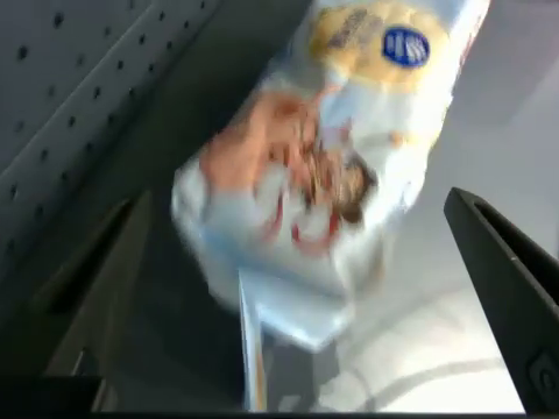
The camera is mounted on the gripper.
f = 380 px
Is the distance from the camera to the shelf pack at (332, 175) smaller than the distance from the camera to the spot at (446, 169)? yes
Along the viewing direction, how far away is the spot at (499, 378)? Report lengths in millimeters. It's about 201 mm away.
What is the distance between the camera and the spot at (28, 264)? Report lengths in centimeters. The depth is 21.5 cm.
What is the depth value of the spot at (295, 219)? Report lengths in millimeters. Roughly 123 mm.
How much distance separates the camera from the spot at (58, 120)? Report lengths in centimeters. Roughly 20.4 cm from the viewpoint.
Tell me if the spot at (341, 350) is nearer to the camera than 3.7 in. no
